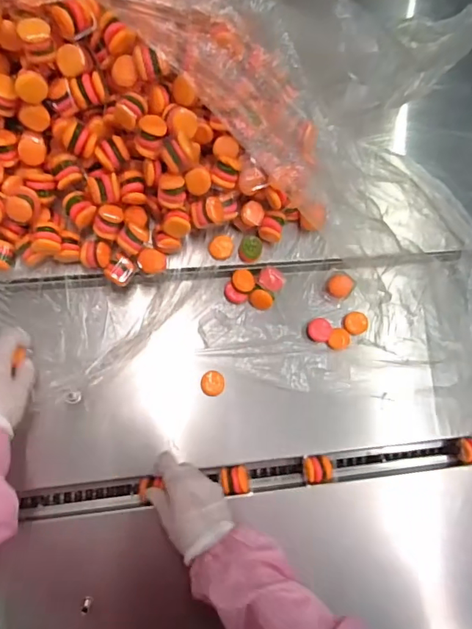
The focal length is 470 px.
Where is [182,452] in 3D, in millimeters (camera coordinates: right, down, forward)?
(-63, 164, 541)

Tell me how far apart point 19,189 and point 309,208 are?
0.32 metres

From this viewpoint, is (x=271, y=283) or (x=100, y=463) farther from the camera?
(x=271, y=283)

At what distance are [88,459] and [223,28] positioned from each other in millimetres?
470

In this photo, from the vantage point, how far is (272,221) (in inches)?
21.93

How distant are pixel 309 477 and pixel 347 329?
19.0cm

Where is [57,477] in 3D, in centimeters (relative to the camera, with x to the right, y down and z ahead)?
(-20.2, 18.5, 50.9)

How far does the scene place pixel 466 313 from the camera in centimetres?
60.0

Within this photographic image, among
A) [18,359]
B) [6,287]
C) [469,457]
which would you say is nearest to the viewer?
[18,359]

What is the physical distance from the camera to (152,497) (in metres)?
0.50

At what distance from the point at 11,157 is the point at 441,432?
0.60 metres

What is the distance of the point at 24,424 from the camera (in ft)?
1.70

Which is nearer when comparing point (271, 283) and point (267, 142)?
point (267, 142)

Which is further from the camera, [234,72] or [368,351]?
[368,351]

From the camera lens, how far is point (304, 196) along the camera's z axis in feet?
1.78

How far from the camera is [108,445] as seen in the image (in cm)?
52.0

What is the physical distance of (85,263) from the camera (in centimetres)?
51.7

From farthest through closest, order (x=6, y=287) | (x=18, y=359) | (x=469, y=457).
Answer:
1. (x=469, y=457)
2. (x=6, y=287)
3. (x=18, y=359)

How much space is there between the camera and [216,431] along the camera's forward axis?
1.800 feet

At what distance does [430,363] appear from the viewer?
24.20 inches

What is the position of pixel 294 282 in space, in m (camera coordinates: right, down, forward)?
(0.071, -0.038, 0.592)

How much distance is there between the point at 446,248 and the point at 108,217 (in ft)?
1.36

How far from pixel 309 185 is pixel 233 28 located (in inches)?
6.66
